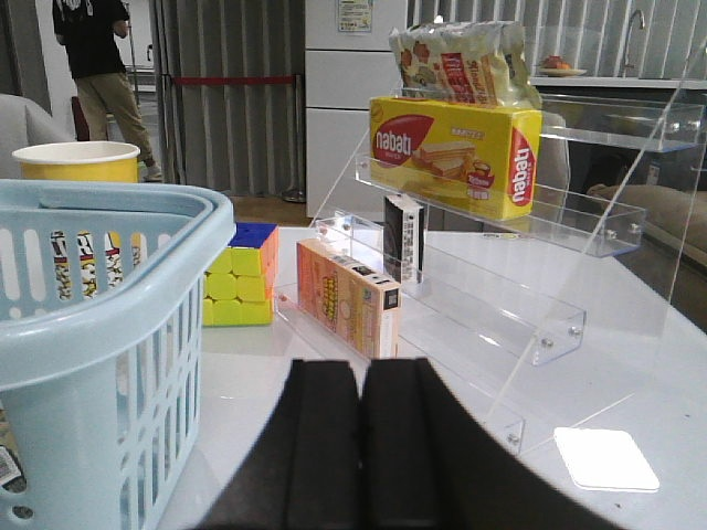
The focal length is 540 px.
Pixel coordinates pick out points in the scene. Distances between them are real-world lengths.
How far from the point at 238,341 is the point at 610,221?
361 millimetres

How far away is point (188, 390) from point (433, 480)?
0.310 metres

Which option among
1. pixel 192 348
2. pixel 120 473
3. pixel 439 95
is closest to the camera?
pixel 120 473

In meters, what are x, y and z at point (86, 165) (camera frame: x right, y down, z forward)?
(-0.254, -0.084, 0.528)

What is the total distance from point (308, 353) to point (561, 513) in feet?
1.569

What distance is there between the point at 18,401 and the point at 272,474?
0.169 meters

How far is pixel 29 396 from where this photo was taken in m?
0.202

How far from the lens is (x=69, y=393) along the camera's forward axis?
0.688 ft

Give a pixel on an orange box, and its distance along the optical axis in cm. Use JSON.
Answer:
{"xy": [345, 296], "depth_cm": 51.9}

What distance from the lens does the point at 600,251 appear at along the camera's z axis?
15.37 inches

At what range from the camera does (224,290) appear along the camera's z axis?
0.567 m

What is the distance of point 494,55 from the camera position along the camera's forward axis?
0.483m

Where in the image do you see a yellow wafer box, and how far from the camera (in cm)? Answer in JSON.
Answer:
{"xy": [453, 149], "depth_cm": 49.1}

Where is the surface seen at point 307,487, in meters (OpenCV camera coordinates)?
(-0.006, 0.032, 0.076)

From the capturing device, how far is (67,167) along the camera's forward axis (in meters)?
0.523

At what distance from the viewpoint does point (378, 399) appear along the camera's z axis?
98 millimetres

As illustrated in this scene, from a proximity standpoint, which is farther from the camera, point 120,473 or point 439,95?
point 439,95

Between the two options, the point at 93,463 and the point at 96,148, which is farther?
the point at 96,148

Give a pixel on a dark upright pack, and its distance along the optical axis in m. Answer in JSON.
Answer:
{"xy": [405, 236], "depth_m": 0.492}

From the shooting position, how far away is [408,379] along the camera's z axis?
104 mm

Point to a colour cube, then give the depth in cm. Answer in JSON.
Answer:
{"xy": [244, 282], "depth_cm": 56.3}
